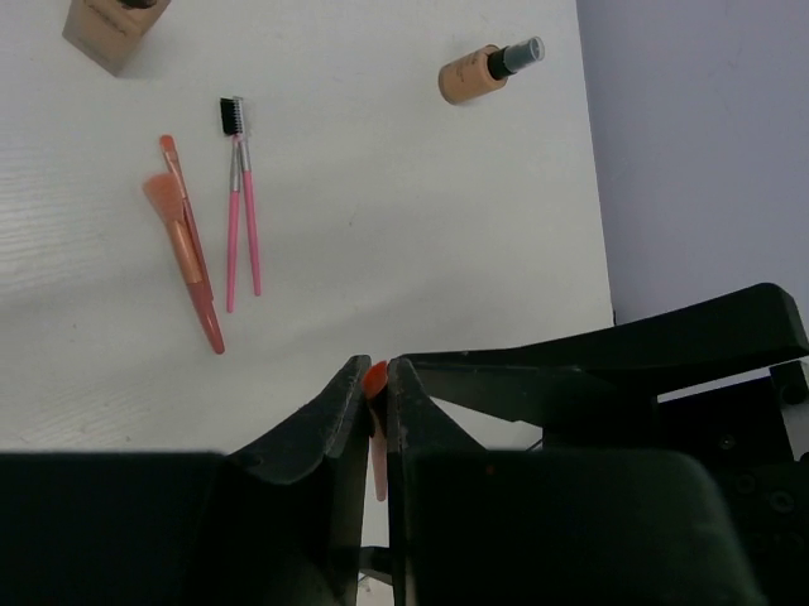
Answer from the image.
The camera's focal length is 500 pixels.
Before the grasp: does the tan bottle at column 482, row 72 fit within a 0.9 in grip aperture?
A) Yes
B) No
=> B)
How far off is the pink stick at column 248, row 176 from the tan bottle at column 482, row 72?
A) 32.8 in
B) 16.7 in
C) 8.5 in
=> C)
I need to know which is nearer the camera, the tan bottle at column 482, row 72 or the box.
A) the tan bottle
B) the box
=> B)
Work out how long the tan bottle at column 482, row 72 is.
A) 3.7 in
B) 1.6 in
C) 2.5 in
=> A)
